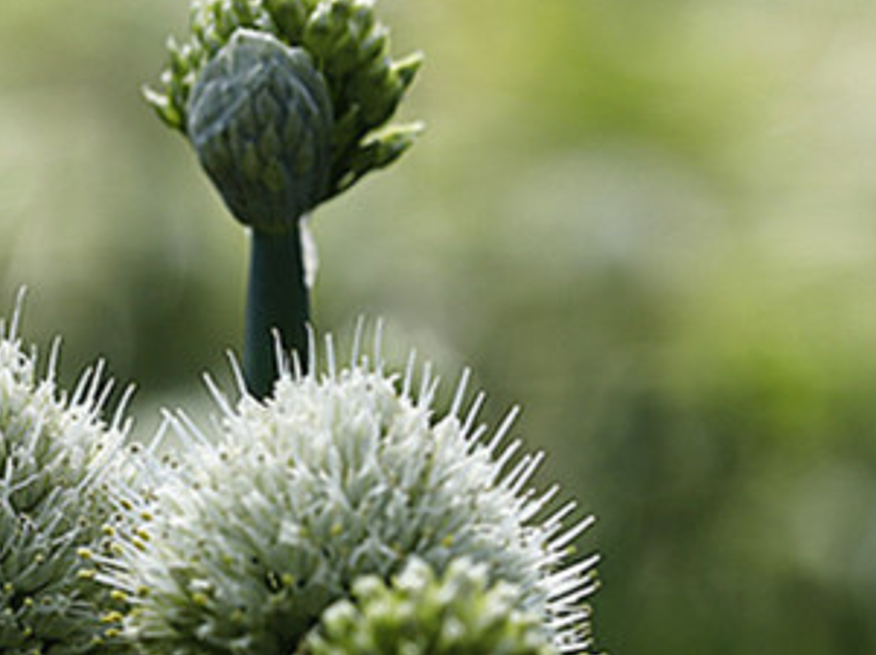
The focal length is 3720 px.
| the spherical flower umbel near column 341, row 525 depth estimate | 41cm |
| depth reading for the spot at pixel column 301, row 493 | 41cm |
| the spot at pixel column 1, row 516 camera distance | 42cm |
| camera range to the spot at pixel column 330, row 510 | 41cm |
| viewer distance to the spot at pixel column 13, row 563 | 42cm |
| measured distance the spot at pixel column 1, row 516 to the spot at pixel column 330, row 510 | 4cm |
